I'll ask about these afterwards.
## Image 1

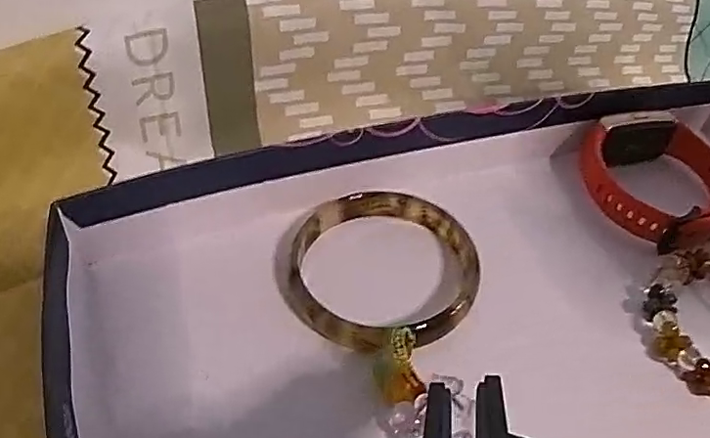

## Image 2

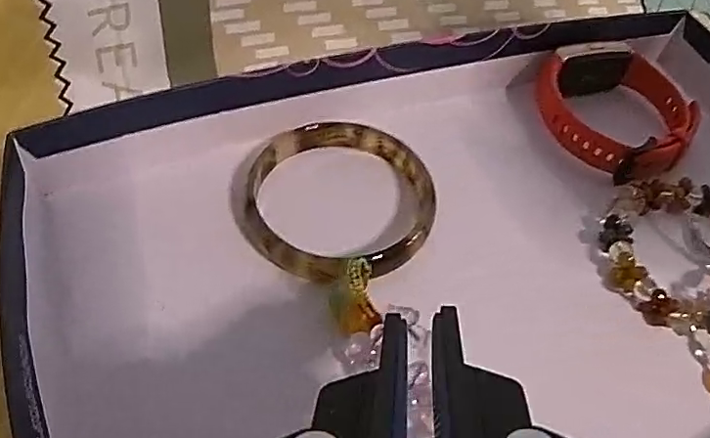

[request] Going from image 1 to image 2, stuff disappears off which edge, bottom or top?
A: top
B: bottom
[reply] A: top
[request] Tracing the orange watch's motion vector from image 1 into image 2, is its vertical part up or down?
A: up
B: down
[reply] A: up
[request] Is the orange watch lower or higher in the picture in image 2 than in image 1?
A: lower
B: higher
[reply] B: higher
